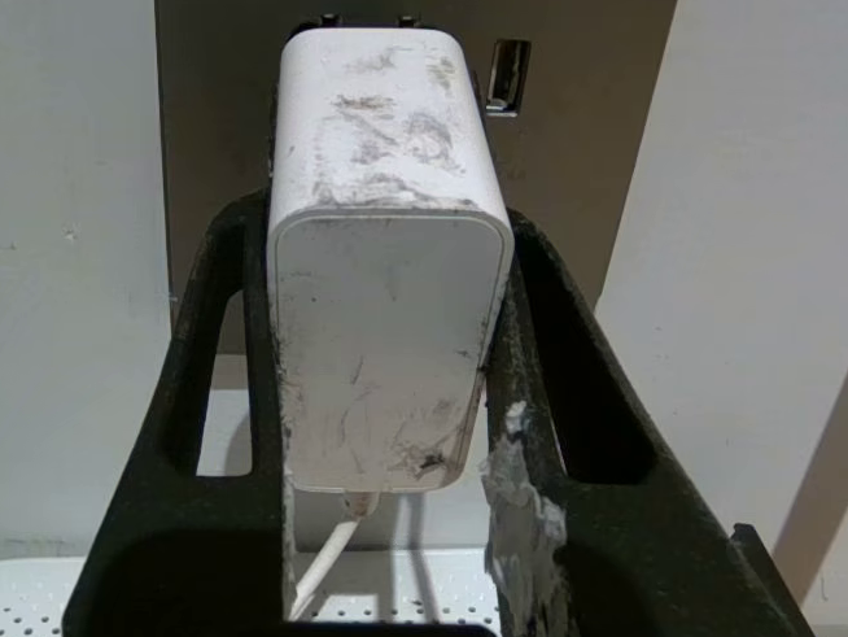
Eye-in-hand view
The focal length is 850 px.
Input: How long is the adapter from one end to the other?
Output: Roughly 0.071 m at its longest.
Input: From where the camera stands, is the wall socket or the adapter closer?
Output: The adapter sits closer.
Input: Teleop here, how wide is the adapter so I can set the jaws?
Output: 0.030 m or so.
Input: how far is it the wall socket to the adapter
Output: Roughly 0.060 m.
